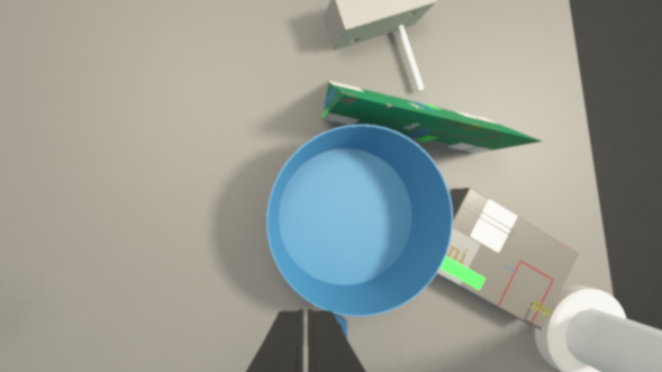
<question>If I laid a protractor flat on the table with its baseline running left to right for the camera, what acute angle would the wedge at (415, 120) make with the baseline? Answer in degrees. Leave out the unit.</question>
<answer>11</answer>
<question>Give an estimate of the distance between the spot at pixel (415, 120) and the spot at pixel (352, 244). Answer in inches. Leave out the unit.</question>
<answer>4.8</answer>
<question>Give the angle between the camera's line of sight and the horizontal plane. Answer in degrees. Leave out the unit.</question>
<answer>78</answer>
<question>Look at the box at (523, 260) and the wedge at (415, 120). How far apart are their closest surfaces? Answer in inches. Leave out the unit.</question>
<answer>1.5</answer>
